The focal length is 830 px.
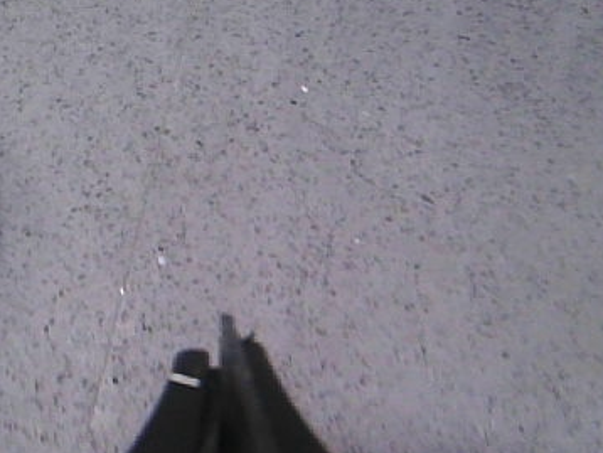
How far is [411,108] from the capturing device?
395mm

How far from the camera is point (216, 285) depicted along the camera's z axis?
0.35 metres

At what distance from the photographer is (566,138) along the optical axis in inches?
15.22

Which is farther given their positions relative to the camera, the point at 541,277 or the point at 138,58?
the point at 138,58

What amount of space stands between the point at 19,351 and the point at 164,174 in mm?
101

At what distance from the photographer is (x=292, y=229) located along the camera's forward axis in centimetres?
36.1

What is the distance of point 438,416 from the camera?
32.1 centimetres

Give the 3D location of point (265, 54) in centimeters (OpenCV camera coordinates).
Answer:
(-1.8, -8.6, 41.2)

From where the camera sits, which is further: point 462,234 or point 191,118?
point 191,118

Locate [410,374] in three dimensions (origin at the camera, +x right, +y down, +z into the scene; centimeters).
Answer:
(4.1, 5.7, 32.9)

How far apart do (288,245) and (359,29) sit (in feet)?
0.43

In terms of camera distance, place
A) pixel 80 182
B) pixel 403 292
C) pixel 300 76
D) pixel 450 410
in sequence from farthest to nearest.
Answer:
pixel 300 76, pixel 80 182, pixel 403 292, pixel 450 410

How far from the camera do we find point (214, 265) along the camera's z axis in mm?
351

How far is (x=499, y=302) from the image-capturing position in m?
0.34

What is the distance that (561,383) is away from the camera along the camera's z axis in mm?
329

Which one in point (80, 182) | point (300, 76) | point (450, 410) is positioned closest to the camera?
point (450, 410)

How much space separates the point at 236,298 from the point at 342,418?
64mm

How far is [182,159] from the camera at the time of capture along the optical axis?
1.245 feet

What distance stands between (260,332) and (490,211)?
113 millimetres

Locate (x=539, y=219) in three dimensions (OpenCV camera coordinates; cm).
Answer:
(9.9, -0.3, 36.5)

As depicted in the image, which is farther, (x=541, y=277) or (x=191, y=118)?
(x=191, y=118)

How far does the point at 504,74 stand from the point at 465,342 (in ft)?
0.46

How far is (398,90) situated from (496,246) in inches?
3.59
